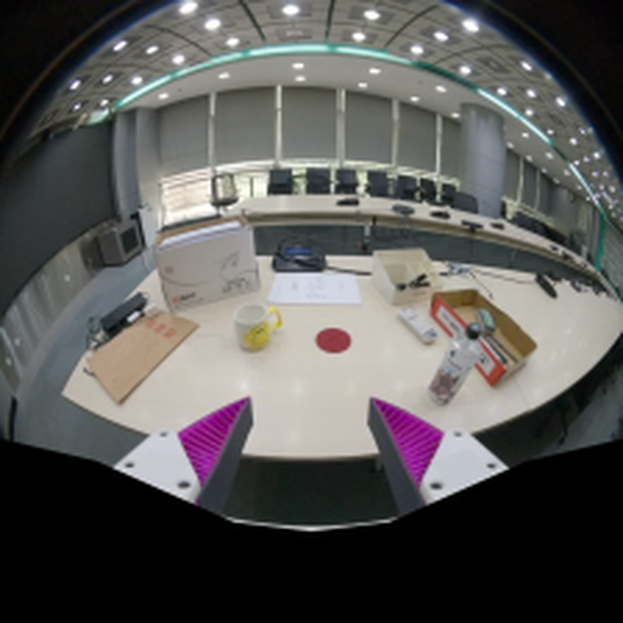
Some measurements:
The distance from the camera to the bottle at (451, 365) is fifteen inches.
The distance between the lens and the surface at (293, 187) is one hundred seventy-four inches.
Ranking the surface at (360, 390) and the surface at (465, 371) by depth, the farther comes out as the surface at (360, 390).
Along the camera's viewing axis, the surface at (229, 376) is twenty inches out.
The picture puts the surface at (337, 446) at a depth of fifteen inches.
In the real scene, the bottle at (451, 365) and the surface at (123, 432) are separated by seventy-one inches, point to point.
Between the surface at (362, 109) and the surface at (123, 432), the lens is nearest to the surface at (123, 432).
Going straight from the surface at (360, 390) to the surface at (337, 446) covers five inches.
